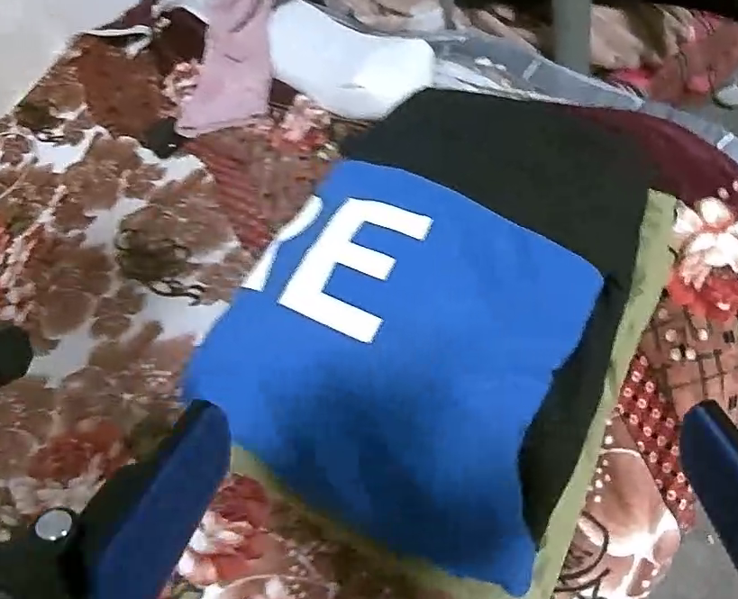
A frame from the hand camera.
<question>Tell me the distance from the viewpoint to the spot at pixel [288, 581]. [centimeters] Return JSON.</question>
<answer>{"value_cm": 39.7}</answer>
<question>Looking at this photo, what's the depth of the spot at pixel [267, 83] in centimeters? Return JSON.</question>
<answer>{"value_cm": 85.2}</answer>
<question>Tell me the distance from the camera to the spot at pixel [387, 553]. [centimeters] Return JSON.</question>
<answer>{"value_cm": 37.0}</answer>
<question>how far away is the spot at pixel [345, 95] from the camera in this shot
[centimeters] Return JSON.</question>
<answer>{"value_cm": 71.2}</answer>
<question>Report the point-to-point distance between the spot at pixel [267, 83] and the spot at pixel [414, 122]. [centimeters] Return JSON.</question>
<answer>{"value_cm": 48.3}</answer>
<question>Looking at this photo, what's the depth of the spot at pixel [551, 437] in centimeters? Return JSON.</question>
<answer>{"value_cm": 31.2}</answer>
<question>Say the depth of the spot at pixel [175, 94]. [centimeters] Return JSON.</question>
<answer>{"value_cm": 93.2}</answer>
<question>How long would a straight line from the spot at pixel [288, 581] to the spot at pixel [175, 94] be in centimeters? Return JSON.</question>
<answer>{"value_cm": 85.2}</answer>
